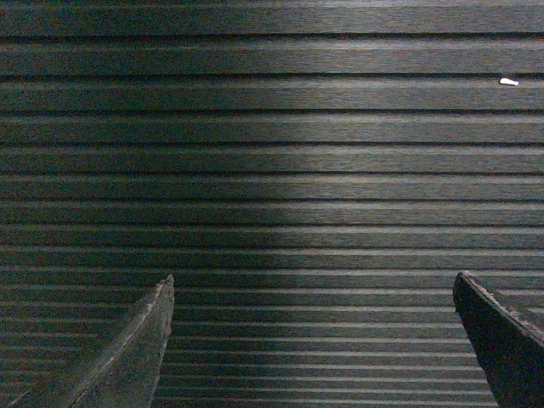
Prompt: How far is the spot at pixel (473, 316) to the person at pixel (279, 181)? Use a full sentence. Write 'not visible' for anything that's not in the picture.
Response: not visible

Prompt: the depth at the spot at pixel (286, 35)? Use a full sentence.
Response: The spot at pixel (286, 35) lies at roughly 8.4 inches from the camera.

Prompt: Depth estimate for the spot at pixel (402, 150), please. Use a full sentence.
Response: The camera depth at the spot at pixel (402, 150) is 9.7 inches.

